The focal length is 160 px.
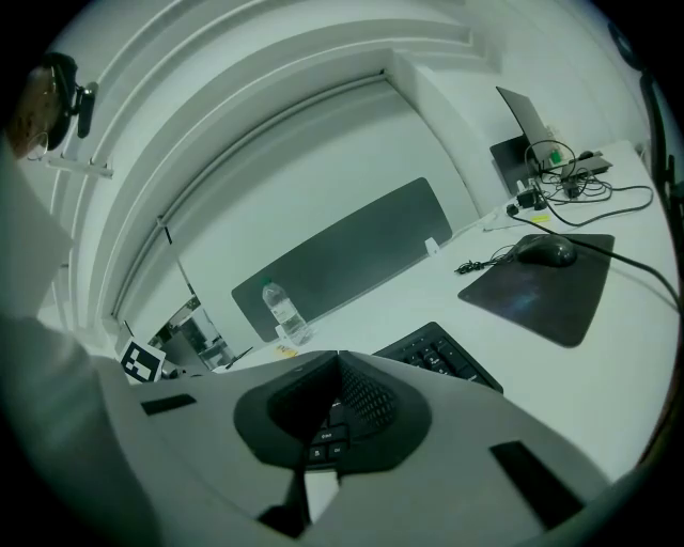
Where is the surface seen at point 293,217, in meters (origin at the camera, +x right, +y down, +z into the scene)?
(-0.241, -0.264, 0.754)

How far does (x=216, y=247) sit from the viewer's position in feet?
2.546

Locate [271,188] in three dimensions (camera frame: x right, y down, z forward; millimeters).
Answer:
(-359, -422, 735)

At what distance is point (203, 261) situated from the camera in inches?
31.00

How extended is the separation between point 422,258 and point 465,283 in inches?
10.14

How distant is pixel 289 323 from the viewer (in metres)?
0.421

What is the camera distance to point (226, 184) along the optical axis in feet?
2.389

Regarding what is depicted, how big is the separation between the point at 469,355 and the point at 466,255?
1.053 ft

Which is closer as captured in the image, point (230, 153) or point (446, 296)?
point (446, 296)

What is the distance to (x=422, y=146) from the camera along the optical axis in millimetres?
701

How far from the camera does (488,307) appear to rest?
0.607 feet

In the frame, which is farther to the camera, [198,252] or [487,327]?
[198,252]

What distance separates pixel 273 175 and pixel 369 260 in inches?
26.44

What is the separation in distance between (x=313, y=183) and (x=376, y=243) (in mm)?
482

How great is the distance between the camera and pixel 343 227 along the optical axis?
49.6 centimetres

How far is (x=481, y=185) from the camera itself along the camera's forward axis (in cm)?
63.3

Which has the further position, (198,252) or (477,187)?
(198,252)

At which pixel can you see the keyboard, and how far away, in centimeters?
(442, 359), 15.2 centimeters
